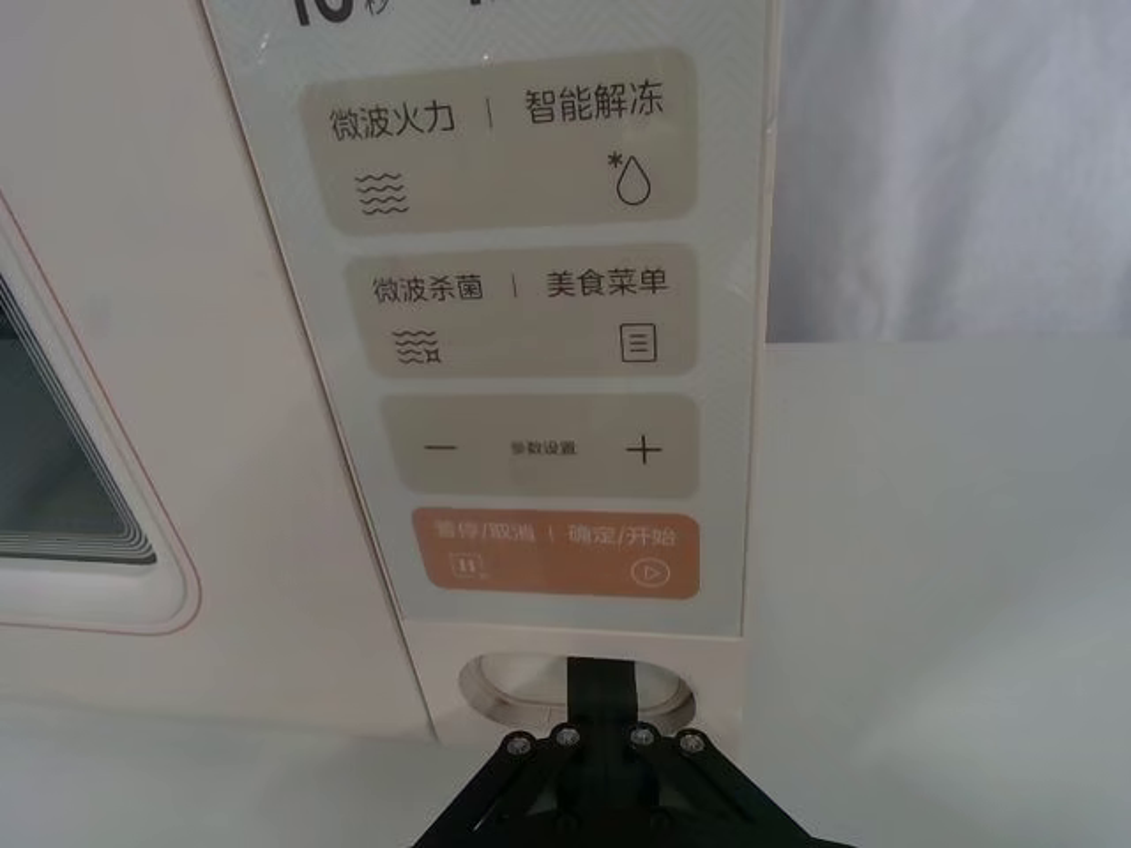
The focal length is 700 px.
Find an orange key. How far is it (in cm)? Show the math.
Location: (557, 553)
Endpoints: (420, 548), (699, 557)
Apparent size = √((699 - 420)² + (557 - 548)²) = 279 px
Physical size ≈ 5.9 cm
Depth = focal length × physical size / apparent size = 700 × 5.9 / 279 = 14.8 cm
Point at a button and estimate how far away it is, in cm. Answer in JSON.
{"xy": [502, 681], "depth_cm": 17.5}
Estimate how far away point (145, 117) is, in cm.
10.9
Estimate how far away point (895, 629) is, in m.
0.226
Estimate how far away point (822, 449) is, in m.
0.311
